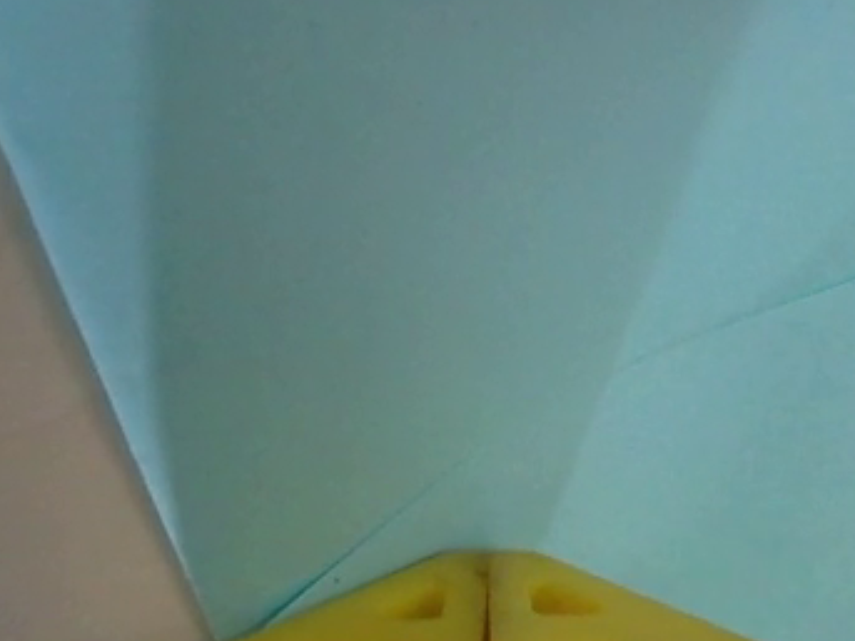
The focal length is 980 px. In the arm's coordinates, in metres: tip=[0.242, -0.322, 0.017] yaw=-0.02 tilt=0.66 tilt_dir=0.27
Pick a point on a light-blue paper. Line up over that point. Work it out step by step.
Light-blue paper: at (499, 58)
Spot straight below the gripper: (486, 603)
Offset right in the picture ≈ 0.001 m
Offset up in the picture ≈ 0.051 m
Picture right, in the arm's axes = (cos(yaw), sin(yaw)) = (cos(-0.02), sin(-0.02)) = (1.000, -0.020)
Picture up, in the arm's axes = (-sin(yaw), cos(yaw)) = (0.020, 1.000)
Move = offset right × picture right + offset up × picture up = 0.001 × (1.000, -0.020) + 0.051 × (0.020, 1.000) = (0.002, 0.051) m
Goal = tip + move = (0.242, -0.322) + (0.002, 0.051) = (0.244, -0.271) m
Length of the move = √(0.002² + 0.051²) = 0.051 m
Lined up to begin with (within 0.02 m)? 0.051 ≥ 0.02, so no
